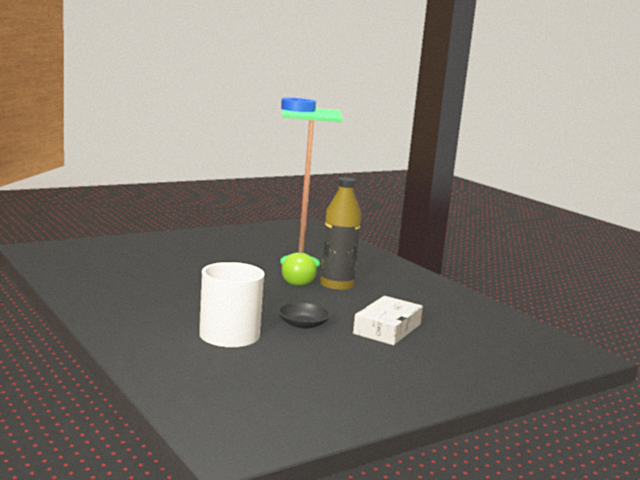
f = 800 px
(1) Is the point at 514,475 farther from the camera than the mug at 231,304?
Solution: Yep.
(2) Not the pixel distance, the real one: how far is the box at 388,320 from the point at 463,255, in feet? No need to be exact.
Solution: 12 feet.
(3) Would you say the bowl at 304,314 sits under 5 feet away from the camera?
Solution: Yep.
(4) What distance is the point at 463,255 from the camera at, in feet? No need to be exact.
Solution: 16 feet.
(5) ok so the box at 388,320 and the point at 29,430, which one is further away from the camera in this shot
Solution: The point at 29,430.
